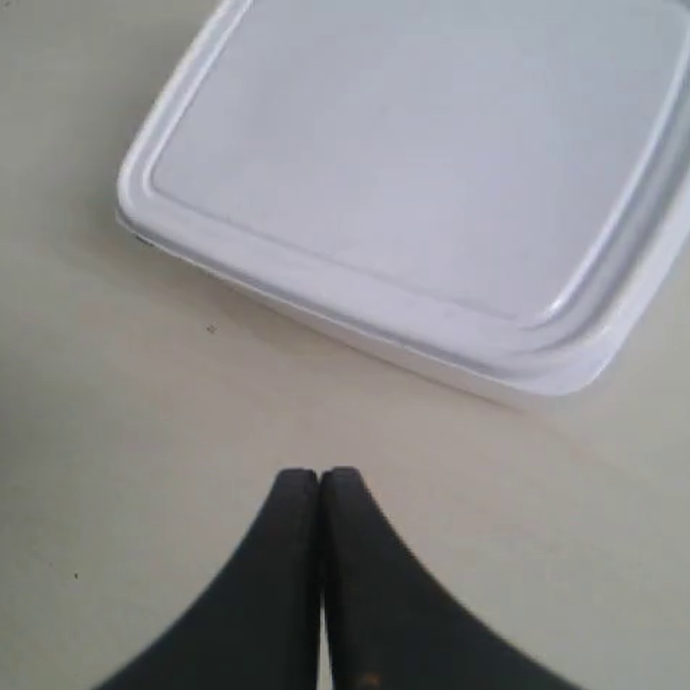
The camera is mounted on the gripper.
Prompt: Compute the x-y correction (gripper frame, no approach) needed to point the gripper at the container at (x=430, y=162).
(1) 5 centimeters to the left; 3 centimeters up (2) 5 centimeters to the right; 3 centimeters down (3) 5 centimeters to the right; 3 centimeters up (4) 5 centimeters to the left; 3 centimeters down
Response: 3

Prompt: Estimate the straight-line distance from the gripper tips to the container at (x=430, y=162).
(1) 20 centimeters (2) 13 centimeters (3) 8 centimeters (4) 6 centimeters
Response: 1

